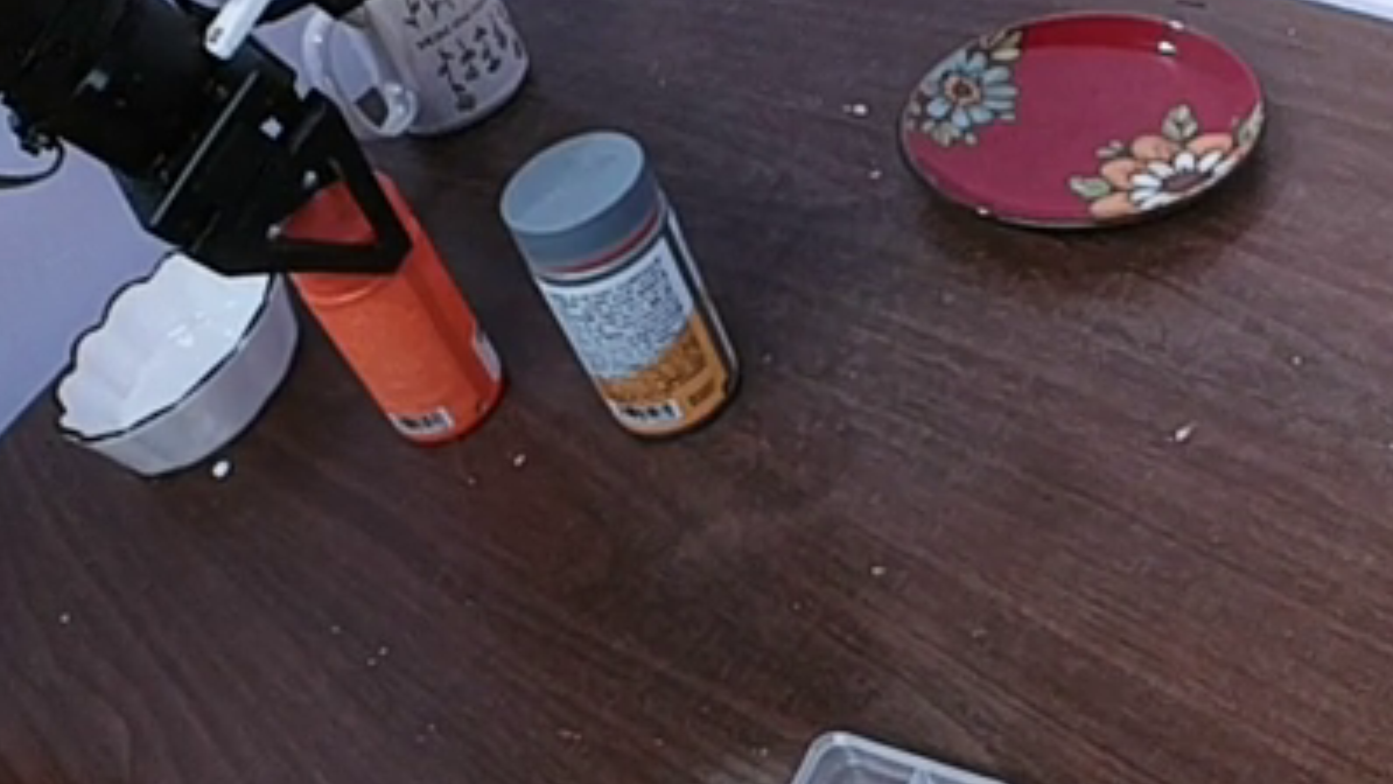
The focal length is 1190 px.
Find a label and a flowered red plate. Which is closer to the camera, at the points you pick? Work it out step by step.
Label: at (642, 327), depth ~ 40.3 cm
Flowered red plate: at (1069, 124), depth ~ 49.1 cm
Depths: 40.3 < 49.1
Closer to the camera: label
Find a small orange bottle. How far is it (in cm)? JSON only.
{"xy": [407, 334], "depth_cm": 44.0}
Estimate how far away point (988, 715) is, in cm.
34.4
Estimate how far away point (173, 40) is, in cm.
32.1
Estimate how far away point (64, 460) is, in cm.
56.9
